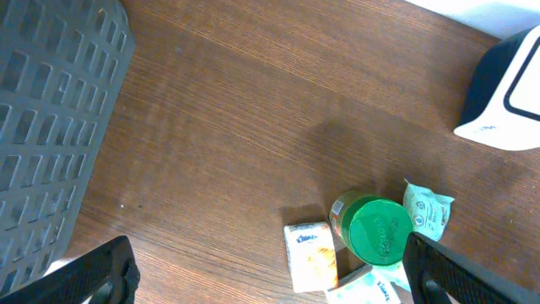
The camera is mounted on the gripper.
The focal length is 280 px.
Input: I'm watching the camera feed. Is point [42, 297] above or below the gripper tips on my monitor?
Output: Below
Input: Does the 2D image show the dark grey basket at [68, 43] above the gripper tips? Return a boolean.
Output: True
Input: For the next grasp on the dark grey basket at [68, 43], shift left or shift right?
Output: left
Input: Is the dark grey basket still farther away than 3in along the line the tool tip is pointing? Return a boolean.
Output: True
